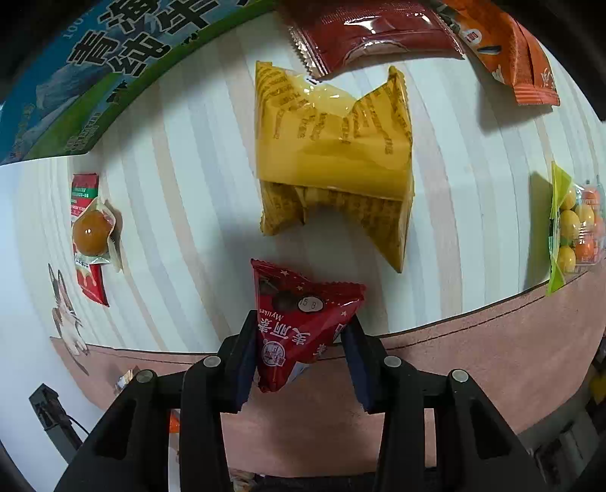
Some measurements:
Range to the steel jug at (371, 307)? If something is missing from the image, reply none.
none
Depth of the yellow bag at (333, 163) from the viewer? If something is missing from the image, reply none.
6.9 cm
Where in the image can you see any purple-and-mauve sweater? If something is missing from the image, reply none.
none
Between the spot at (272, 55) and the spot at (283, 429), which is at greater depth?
the spot at (283, 429)
